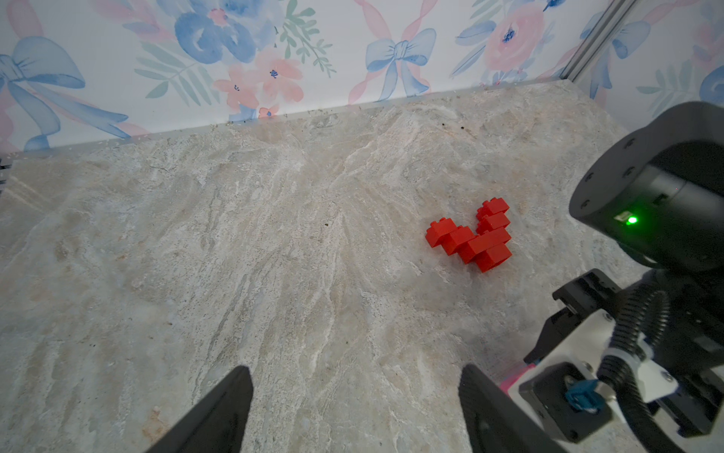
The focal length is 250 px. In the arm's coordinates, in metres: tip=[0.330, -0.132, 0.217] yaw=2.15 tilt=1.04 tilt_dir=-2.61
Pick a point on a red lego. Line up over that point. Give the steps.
Red lego: pixel (441, 228)
Going straight down, the gripper lands at: (340, 393)
Error right in the picture ≈ 0.131 m
Error up in the picture ≈ 0.180 m
Picture right, in the arm's axes = (cos(yaw), sin(yaw)) = (cos(2.15), sin(2.15)) = (-0.547, 0.837)
Picture up, in the arm's axes = (-sin(yaw), cos(yaw)) = (-0.837, -0.547)
Move = error right × picture right + error up × picture up = 0.131 × (-0.547, 0.837) + 0.180 × (-0.837, -0.547) = (-0.222, 0.011) m
Goal = tip + move = (0.330, -0.132) + (-0.222, 0.011) = (0.108, -0.121) m
Distance to move = √((-0.222)² + 0.011²) = 0.222 m
Lined up before the move (within 0.02 m)? 0.222 ≥ 0.02, so no
